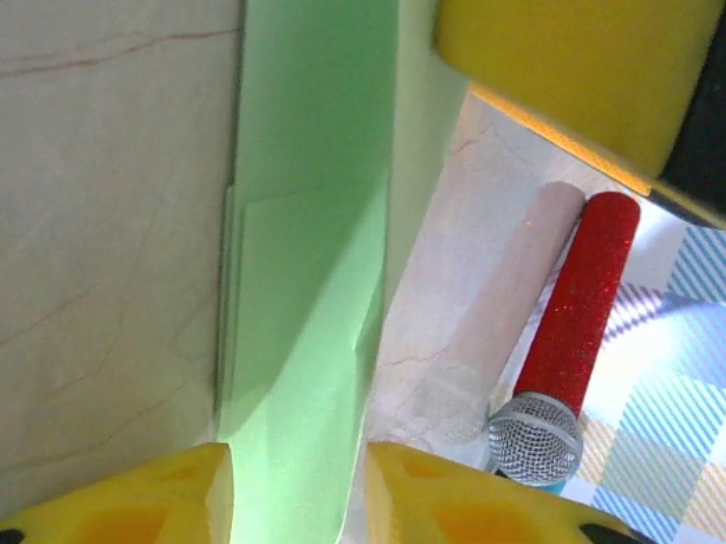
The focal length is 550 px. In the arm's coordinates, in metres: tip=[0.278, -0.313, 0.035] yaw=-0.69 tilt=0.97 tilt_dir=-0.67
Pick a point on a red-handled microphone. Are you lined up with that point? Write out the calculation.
Red-handled microphone: pixel (565, 333)
Going straight down, the gripper lands at: (265, 455)
Offset right in the image ≈ 0.288 m
Offset up in the image ≈ -0.118 m (measured in the arm's xy plane; from this camera angle, the point appears above the landing spot)
Image right, in the arm's axes = (cos(yaw), sin(yaw)) = (cos(-0.69), sin(-0.69)) = (0.771, -0.637)
Image up, in the arm's axes = (-sin(yaw), cos(yaw)) = (0.637, 0.771)
Move = offset right × image right + offset up × image up = 0.288 × (0.771, -0.637) + (-0.118) × (0.637, 0.771) = (0.147, -0.274) m
New position = tip + move = (0.278, -0.313) + (0.147, -0.274) = (0.425, -0.587) m
Distance to move = √(0.147² + (-0.274)²) = 0.311 m
Lined up (within 0.02 m)? 0.311 ≥ 0.02, so no
